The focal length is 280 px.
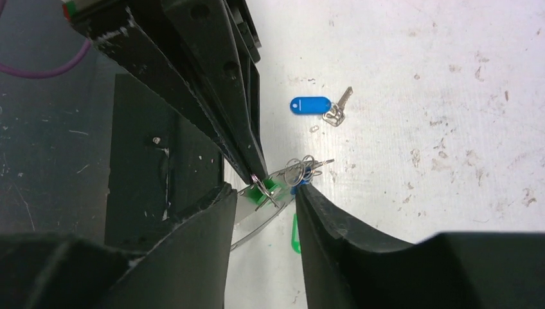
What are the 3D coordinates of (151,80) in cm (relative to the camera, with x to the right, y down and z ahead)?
(-5.6, -3.5, 13.2)

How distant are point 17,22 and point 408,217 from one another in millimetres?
554

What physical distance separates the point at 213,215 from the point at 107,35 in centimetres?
8.1

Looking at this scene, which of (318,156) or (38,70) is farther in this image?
(38,70)

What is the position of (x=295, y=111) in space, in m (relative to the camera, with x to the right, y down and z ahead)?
(0.031, -0.051, 0.337)

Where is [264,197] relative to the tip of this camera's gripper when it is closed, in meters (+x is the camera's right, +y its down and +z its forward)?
(-0.001, 0.013, 0.052)

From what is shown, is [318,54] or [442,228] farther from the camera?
[318,54]

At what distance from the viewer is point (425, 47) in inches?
13.80

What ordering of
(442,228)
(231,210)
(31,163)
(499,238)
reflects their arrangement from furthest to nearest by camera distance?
(31,163), (442,228), (231,210), (499,238)

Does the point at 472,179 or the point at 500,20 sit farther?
the point at 500,20

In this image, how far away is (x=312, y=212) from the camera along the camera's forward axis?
0.10 metres

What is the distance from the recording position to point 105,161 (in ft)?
1.09

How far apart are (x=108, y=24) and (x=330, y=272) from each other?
0.12 meters

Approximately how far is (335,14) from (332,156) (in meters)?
0.19

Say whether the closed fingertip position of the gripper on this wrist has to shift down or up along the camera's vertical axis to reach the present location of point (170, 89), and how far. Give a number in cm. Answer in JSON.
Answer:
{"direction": "up", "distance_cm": 5.0}

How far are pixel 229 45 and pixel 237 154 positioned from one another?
0.07 meters

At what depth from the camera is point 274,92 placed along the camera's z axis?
345mm

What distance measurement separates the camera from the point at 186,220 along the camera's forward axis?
9.2 cm

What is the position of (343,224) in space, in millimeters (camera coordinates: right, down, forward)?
(23, 22, 88)

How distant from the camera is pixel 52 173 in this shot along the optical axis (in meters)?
0.33

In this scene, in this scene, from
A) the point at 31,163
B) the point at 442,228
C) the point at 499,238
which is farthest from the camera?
the point at 31,163

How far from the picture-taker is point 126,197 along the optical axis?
1.066 ft

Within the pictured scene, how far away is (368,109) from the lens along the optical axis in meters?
0.34

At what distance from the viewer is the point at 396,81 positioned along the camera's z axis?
344 mm

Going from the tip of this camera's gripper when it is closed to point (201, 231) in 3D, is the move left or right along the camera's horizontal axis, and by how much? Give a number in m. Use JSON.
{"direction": "left", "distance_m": 0.018}

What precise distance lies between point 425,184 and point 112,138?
0.38 meters

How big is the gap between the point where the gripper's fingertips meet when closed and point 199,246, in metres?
0.07
